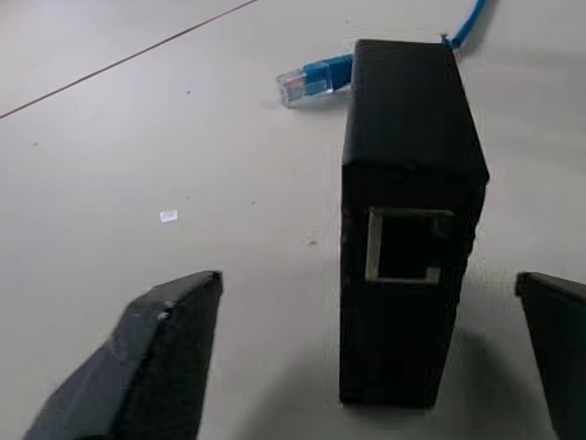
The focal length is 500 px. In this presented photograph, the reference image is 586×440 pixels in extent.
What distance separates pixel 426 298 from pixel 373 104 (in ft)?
0.116

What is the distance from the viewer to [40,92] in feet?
0.777

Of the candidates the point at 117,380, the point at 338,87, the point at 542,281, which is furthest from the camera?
the point at 338,87

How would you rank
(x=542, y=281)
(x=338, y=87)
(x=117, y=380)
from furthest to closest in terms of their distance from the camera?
(x=338, y=87) > (x=542, y=281) > (x=117, y=380)

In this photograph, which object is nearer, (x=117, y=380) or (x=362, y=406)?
(x=117, y=380)

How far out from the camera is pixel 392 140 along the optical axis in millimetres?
79

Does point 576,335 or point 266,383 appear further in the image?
point 266,383

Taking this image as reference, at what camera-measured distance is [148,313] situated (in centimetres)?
7.4

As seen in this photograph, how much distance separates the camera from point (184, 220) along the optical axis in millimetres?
156

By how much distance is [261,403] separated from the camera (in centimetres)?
10.4

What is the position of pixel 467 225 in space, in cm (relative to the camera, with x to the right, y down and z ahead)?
(2.7, 0.1, 7.6)

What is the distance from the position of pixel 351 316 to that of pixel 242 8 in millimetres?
279

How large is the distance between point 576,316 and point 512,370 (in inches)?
1.28

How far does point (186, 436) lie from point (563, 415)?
60 millimetres

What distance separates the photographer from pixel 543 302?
3.47 inches

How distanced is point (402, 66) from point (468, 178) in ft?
0.132

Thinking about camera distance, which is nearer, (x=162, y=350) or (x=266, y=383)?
(x=162, y=350)

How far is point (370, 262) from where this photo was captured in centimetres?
8.2

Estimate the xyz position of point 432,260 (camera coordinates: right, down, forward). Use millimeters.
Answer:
(23, 6, 80)

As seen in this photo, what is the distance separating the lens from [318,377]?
108 millimetres

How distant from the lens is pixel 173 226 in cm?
15.4

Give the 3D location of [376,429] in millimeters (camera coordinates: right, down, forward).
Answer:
(17, 43, 98)
